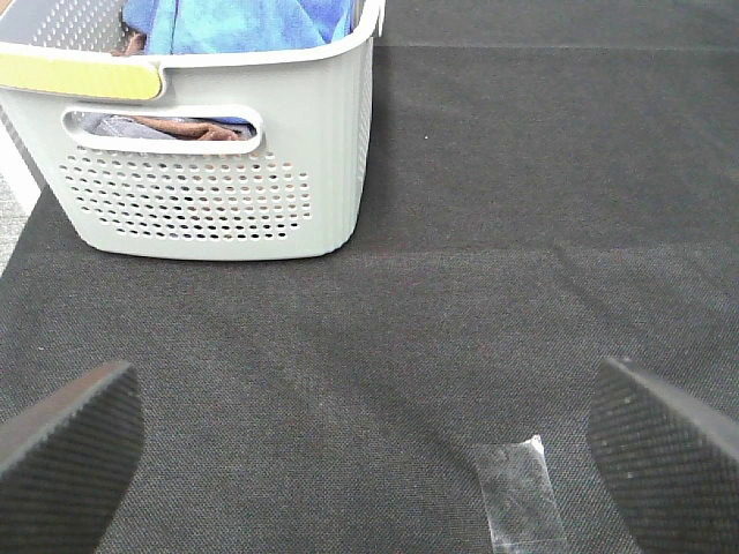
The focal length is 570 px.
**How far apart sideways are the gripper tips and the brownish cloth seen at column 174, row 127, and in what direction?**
0.157 m to the left

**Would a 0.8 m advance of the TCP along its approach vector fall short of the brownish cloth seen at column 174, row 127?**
no

